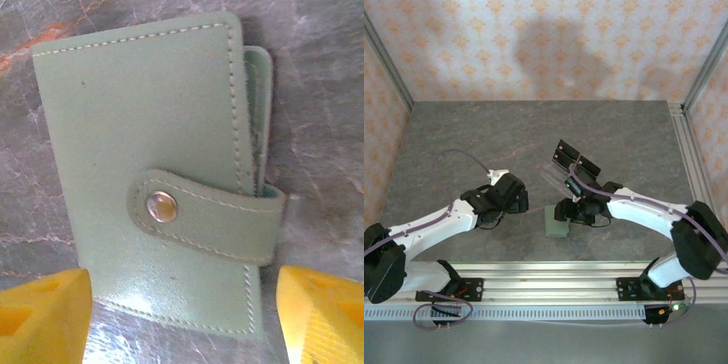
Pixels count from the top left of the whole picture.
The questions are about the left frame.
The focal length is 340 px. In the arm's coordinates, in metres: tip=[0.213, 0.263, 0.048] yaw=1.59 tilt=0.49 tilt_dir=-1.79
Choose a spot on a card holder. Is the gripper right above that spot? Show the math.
Card holder: pixel (153, 168)
Going straight down, the gripper lands at: (200, 257)
Offset right in the image ≈ -0.018 m
Offset up in the image ≈ 0.025 m
Image right, in the arm's axes = (cos(yaw), sin(yaw)) = (cos(1.59), sin(1.59)) = (-0.019, 1.000)
Image up, in the arm's axes = (-sin(yaw), cos(yaw)) = (-1.000, -0.019)
Move = offset right · image right + offset up · image up = -0.018 · (-0.019, 1.000) + 0.025 · (-1.000, -0.019) = (-0.025, -0.018) m
Goal = tip + move = (0.213, 0.263) + (-0.025, -0.018) = (0.188, 0.245) m
Length of the move = √((-0.025)² + (-0.018)²) = 0.031 m
Lined up (within 0.02 m)? 0.031 ≥ 0.02, so no
